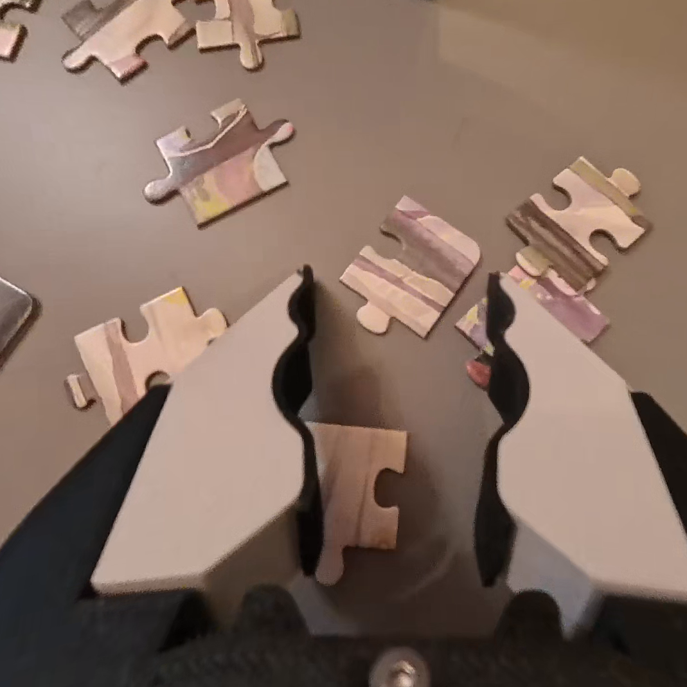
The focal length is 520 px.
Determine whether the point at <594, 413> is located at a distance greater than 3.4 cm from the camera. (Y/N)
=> Y
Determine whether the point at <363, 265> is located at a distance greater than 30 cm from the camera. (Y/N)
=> N
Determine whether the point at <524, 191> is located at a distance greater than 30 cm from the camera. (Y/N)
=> N
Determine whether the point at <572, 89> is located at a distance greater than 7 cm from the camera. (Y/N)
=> Y
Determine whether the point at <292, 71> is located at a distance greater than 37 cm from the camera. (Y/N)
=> N
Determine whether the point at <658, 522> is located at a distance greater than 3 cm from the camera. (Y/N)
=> Y
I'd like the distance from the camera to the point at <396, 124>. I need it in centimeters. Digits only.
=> 16.5
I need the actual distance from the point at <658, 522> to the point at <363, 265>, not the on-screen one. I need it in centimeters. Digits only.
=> 10.8
